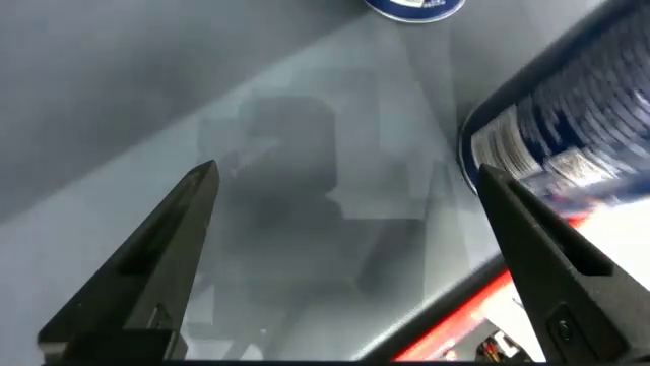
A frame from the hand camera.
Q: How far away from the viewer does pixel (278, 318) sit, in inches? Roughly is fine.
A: Looks like 6in.
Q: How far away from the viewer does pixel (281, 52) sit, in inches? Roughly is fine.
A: Looks like 7in.
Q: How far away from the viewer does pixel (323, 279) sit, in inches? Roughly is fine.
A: Looks like 6in.
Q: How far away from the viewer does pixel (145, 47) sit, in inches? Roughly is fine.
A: Looks like 7in.
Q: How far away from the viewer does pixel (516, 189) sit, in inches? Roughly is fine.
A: Looks like 4in.
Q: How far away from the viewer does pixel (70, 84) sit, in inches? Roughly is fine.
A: Looks like 7in.
